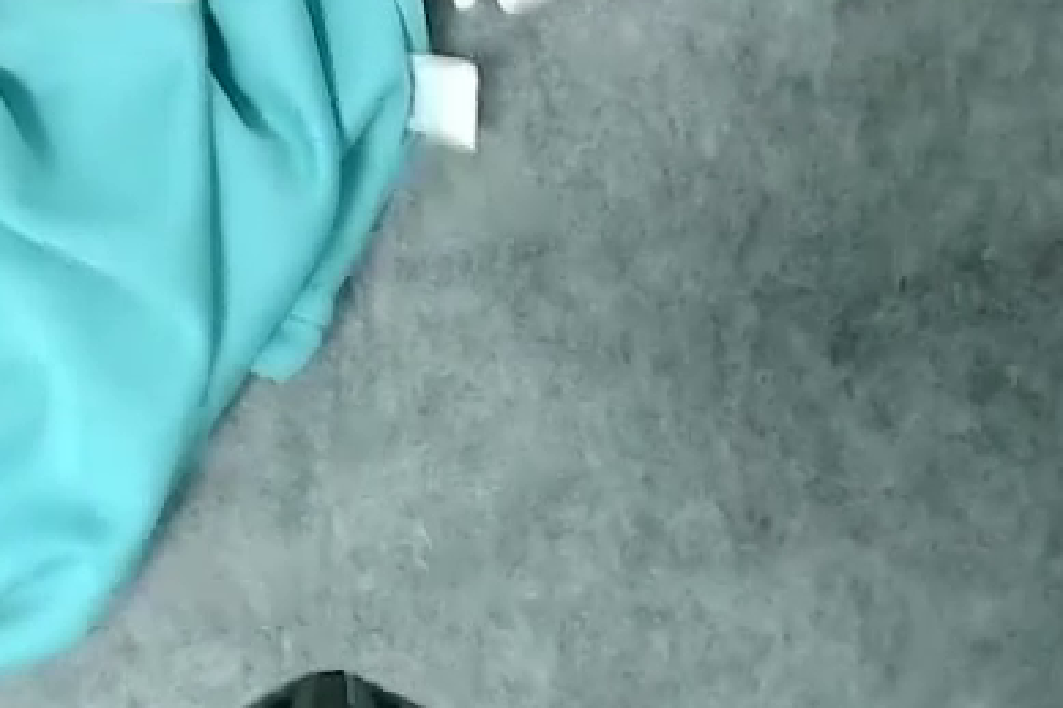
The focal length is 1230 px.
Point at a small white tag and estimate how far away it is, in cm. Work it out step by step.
Position in the image: (446, 83)
Endpoints: (444, 56), (444, 140)
Size in pixels = 140 - 56 = 84 px
Actual size ≈ 1.4 cm
Depth = focal length × actual size / size in pixels = 1230 × 1.4 / 84 = 20.5 cm
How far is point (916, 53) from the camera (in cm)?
21.8
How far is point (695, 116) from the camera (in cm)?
22.4
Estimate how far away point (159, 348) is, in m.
0.21
